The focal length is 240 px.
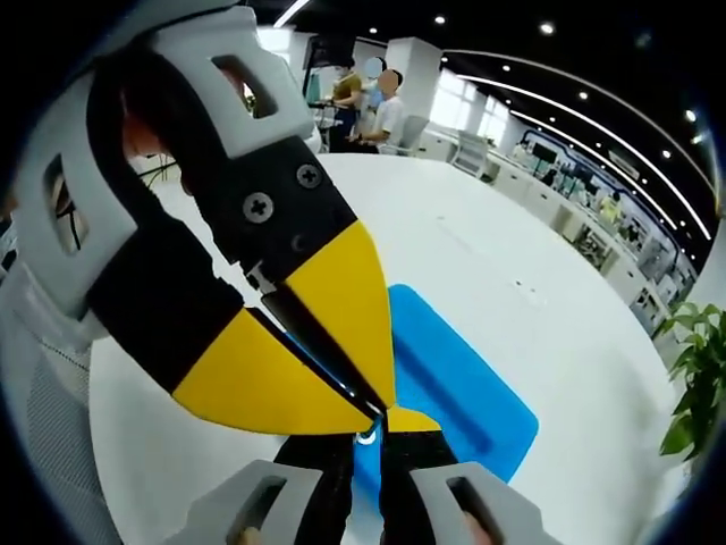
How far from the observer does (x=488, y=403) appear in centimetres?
15.6

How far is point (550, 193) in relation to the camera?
5.321 feet

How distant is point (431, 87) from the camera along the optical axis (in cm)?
282.7

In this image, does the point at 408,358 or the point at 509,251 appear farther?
the point at 509,251

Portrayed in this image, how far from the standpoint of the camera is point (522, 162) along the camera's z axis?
10.957 feet

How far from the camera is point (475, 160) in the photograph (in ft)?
6.879

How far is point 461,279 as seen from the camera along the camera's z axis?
0.315 m

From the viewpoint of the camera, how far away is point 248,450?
12.9 centimetres

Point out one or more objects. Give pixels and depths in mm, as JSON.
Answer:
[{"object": "container", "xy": [465, 392], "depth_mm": 172}]

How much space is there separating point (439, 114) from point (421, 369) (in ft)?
15.891

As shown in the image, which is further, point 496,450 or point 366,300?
point 496,450

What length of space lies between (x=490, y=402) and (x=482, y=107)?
18.826 ft

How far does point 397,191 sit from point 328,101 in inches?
63.85

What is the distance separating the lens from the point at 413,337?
20.6 centimetres

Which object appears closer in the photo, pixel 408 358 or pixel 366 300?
pixel 366 300

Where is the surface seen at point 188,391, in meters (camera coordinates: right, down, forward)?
(-0.030, 0.017, 0.030)

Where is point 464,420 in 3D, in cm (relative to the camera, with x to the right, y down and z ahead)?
(8.3, 11.2, 17.0)

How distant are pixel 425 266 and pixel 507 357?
162mm
